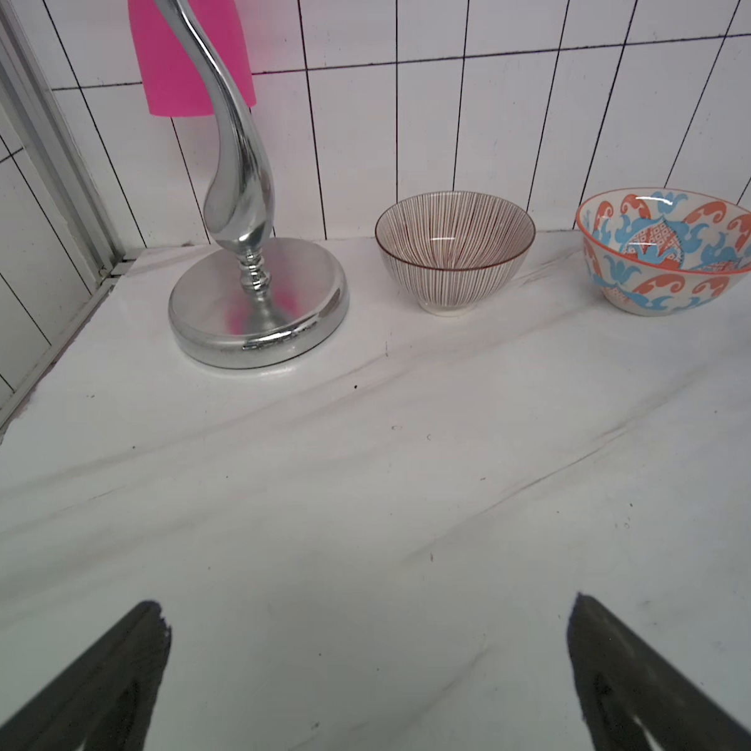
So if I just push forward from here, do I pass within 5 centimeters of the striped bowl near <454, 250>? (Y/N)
N
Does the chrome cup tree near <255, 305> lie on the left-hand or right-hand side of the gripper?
left
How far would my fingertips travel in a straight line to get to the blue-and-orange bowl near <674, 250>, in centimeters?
38.0 centimeters
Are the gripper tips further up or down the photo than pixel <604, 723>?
up
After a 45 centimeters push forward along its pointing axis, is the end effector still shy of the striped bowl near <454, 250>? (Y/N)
N
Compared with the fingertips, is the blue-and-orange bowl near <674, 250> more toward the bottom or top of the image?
top
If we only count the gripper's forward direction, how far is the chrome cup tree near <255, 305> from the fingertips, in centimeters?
25.0 centimeters
